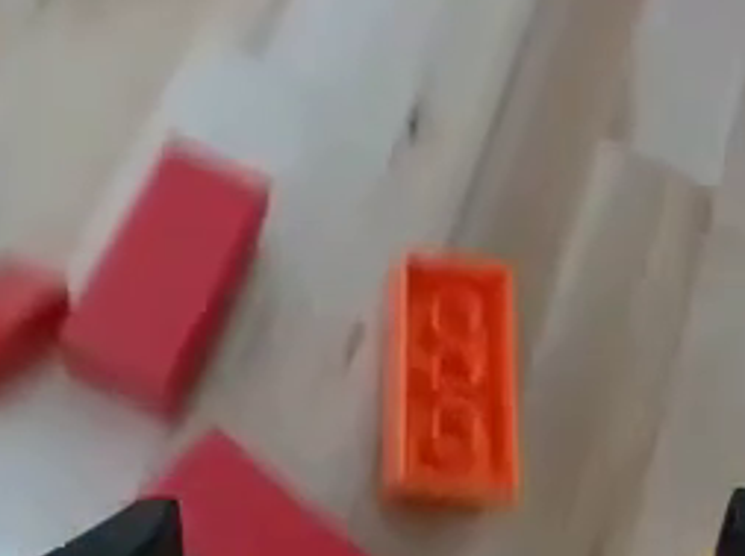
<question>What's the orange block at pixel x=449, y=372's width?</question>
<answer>Just about 3.5 centimeters.</answer>
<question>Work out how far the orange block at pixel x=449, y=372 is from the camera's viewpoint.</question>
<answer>Maybe 25.7 centimeters.</answer>
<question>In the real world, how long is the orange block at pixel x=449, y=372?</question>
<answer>That's around 6.8 centimeters.</answer>
